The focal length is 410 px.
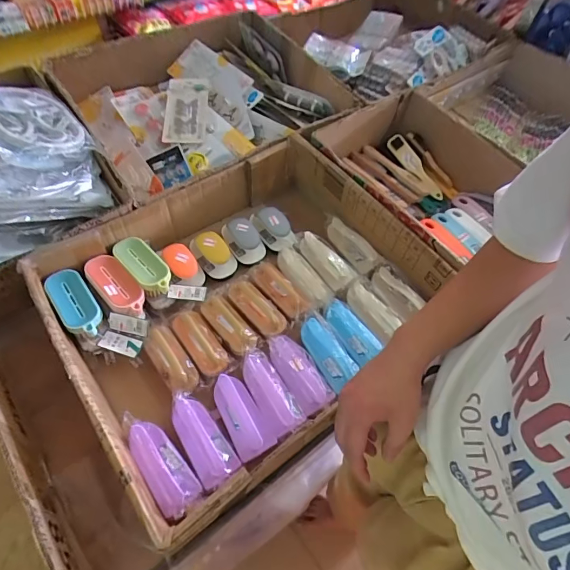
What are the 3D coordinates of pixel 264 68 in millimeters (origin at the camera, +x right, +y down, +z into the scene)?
(-55, -566, 1062)

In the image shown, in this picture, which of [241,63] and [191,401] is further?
[241,63]

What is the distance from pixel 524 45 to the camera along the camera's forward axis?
100.1 centimetres

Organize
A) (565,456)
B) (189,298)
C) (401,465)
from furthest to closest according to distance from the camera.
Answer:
(189,298)
(401,465)
(565,456)

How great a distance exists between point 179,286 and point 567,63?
3.463ft

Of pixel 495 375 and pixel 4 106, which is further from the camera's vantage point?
pixel 4 106

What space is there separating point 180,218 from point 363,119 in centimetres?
44.0

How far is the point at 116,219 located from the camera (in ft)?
2.38

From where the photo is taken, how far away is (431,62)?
1.01 meters

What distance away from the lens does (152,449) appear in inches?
22.61

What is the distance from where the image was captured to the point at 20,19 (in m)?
1.70

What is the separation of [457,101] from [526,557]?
1.01 metres

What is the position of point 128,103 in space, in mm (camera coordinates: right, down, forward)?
(-371, -432, 962)

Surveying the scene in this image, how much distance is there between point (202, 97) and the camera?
991 mm

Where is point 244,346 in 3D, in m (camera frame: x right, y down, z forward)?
(-0.070, 0.106, 0.692)

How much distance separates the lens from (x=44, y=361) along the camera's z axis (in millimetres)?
745

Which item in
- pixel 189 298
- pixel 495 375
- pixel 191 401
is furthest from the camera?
pixel 189 298

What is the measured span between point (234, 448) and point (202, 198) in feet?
1.55

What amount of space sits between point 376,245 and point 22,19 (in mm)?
1888

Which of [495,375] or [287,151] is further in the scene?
[287,151]

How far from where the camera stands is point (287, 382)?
2.143 feet

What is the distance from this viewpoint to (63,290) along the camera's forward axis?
692 millimetres

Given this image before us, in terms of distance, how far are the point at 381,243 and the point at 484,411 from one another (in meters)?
0.44
